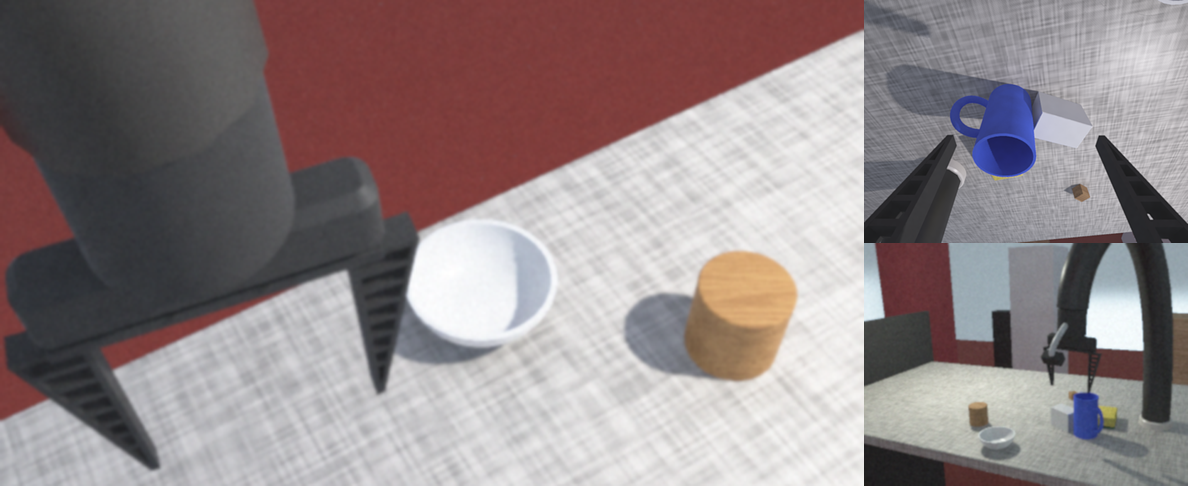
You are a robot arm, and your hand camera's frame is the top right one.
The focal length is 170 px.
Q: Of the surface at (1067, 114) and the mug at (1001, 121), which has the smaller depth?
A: mug at (1001, 121)
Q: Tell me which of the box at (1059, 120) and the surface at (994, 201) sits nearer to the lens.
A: box at (1059, 120)
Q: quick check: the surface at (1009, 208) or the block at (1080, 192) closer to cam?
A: block at (1080, 192)
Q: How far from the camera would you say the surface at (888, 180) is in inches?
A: 14.7
